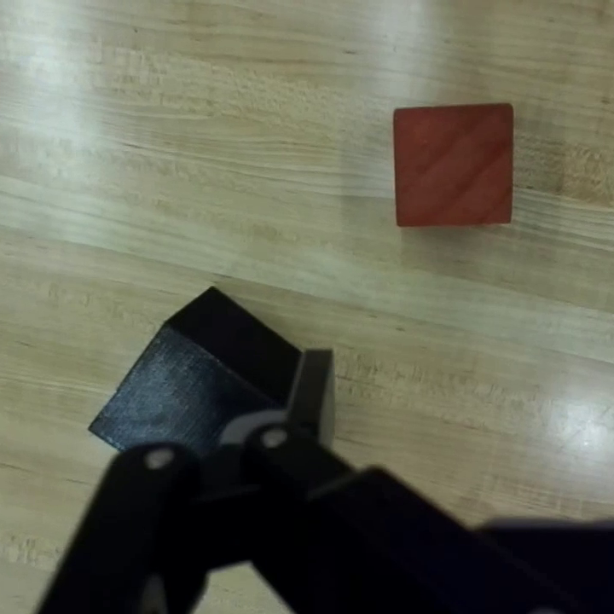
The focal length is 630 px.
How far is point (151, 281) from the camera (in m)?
0.335
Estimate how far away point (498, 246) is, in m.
0.320
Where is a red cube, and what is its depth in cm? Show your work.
Pixel: (452, 139)
Opposite edges: (452, 106), (456, 224)
Span in the image = sqrt((456 - 452)^2 + (224 - 106)^2) = 118 px
True span: about 4.8 cm
Distance from the camera = focal length * true span / span in the image = 630 * 4.8 / 118 = 25.6 cm
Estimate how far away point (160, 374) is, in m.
0.274
